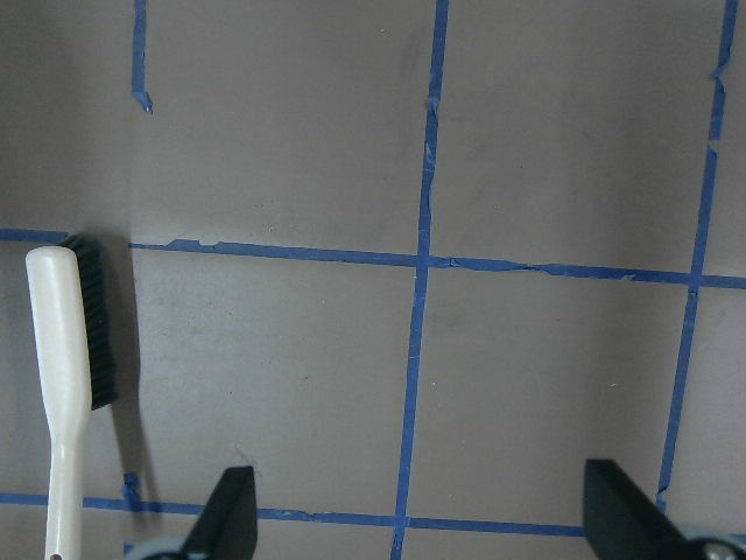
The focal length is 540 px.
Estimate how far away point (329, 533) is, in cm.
49.8
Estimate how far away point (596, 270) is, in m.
0.465
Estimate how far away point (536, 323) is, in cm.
47.2
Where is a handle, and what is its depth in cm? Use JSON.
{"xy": [50, 265], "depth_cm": 40.6}
